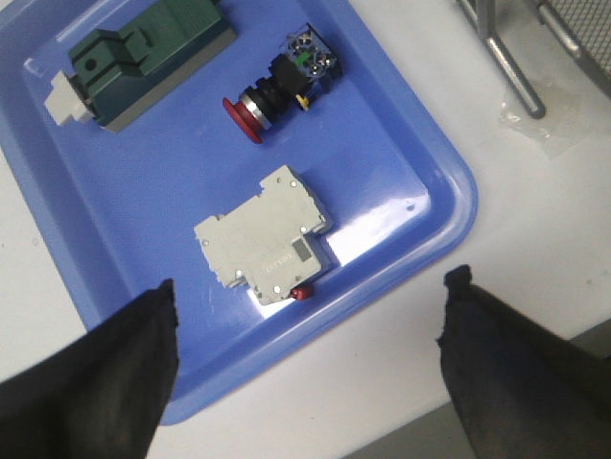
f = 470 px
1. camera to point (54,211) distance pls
~334 millimetres
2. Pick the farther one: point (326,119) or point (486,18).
Point (326,119)
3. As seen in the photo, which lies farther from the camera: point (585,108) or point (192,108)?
Point (192,108)
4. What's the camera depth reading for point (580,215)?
~280 millimetres
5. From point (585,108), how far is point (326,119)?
~158 millimetres
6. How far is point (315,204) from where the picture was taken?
~280 millimetres
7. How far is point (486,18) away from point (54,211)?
~309 millimetres
